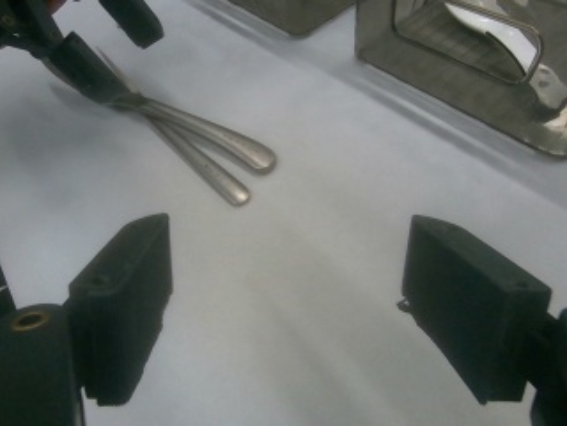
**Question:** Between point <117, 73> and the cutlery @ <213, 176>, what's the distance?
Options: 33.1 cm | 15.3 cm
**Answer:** 15.3 cm

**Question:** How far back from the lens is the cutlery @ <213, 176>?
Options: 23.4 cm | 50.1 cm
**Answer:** 23.4 cm

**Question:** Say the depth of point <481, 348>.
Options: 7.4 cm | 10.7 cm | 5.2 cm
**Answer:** 7.4 cm

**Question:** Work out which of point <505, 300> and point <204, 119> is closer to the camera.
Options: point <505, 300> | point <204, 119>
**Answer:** point <505, 300>

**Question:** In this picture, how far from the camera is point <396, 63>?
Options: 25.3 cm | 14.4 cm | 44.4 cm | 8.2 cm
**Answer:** 25.3 cm

